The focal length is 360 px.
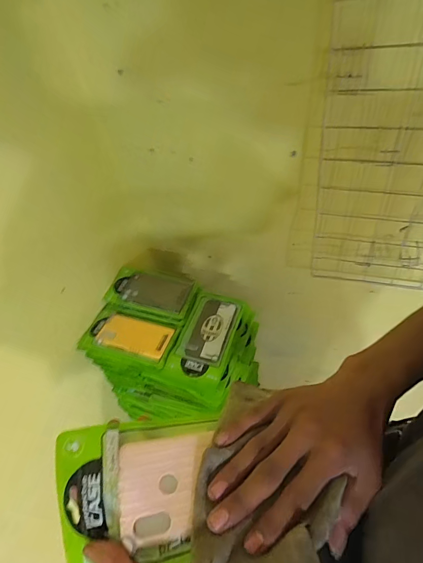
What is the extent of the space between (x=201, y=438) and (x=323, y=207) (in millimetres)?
541

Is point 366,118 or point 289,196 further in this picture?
point 289,196

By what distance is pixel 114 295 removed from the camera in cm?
84.6

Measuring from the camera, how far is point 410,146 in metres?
0.560

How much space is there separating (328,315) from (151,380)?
1.739 feet

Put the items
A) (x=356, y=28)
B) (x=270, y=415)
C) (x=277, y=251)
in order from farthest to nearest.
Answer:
(x=277, y=251), (x=356, y=28), (x=270, y=415)

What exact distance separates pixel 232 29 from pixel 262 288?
24.64 inches

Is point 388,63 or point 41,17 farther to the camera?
point 41,17

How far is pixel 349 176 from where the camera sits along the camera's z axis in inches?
25.04

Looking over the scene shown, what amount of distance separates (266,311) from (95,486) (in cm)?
82.5

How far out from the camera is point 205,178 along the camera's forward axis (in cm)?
79.3

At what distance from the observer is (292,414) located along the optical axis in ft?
1.004

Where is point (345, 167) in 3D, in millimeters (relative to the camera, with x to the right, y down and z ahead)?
(236, -201, 628)

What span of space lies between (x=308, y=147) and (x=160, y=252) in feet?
1.668

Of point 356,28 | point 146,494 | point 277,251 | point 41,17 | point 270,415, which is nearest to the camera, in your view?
point 146,494

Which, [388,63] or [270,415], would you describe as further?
[388,63]

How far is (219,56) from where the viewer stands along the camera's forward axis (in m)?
0.628

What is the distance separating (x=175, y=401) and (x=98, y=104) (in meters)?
0.677

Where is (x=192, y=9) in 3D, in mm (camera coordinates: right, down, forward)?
(-28, -409, 534)

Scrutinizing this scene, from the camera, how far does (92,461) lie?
0.292 meters

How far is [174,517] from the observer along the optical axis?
0.269m

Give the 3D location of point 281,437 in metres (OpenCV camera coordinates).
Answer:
(0.058, 0.129, 0.292)

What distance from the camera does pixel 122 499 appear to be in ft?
0.913
